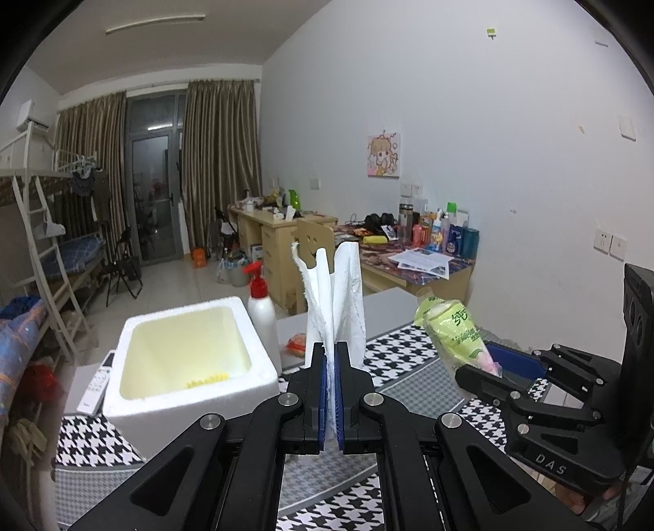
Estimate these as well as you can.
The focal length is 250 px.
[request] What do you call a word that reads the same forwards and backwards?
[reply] A word that reads the same in both directions is called a palindrome.
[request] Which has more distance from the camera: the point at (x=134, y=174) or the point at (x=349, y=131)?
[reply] the point at (x=134, y=174)
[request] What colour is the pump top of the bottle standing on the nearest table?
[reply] Bright red
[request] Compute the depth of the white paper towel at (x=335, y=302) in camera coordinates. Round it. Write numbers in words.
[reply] thirteen centimetres
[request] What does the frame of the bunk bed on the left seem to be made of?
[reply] The bunk bed frame seems to be made of painted metal.
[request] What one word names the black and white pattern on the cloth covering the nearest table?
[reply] Houndstooth
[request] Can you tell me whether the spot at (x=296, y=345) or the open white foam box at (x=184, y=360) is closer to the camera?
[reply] the open white foam box
